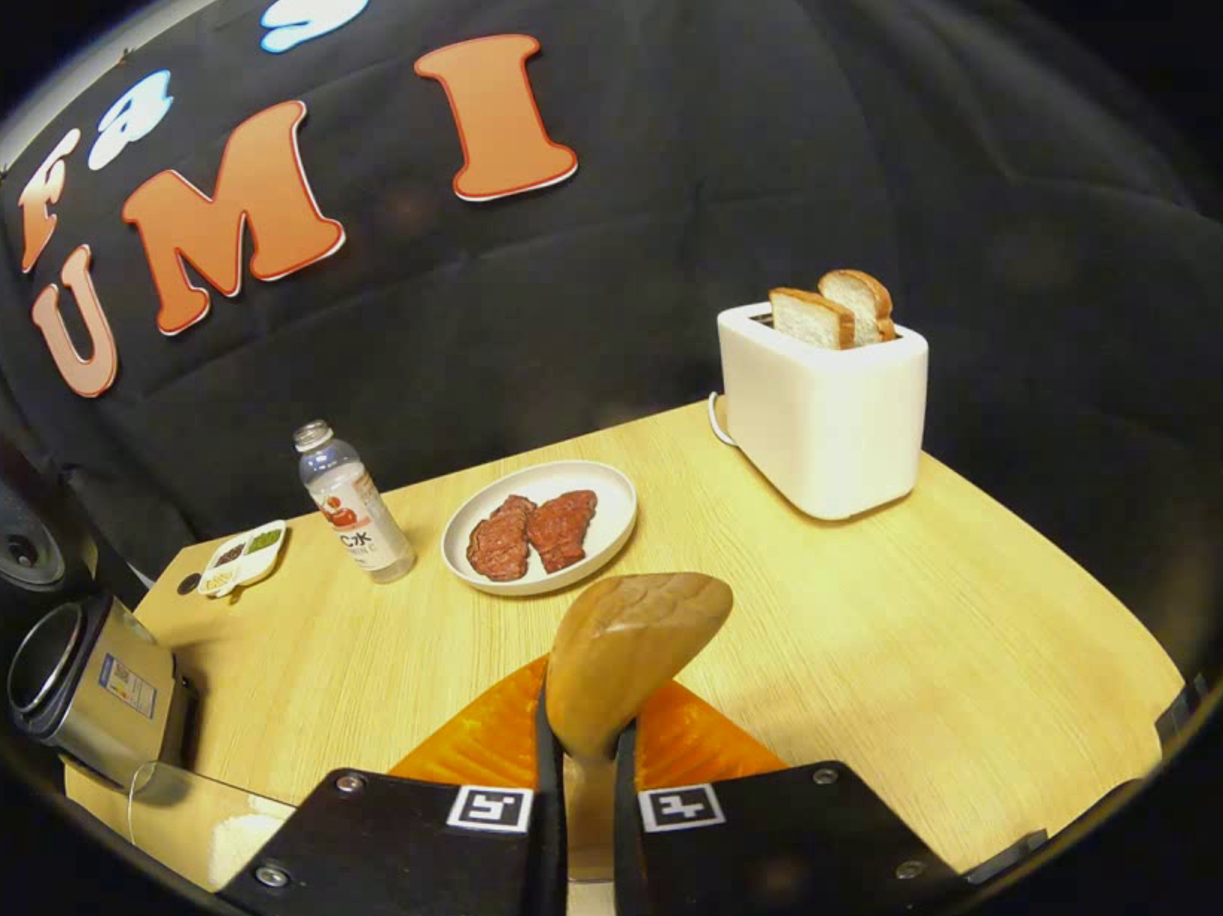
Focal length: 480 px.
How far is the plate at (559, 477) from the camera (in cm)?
47.3
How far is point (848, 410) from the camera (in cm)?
29.3
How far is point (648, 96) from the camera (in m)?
0.46
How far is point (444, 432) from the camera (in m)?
0.67
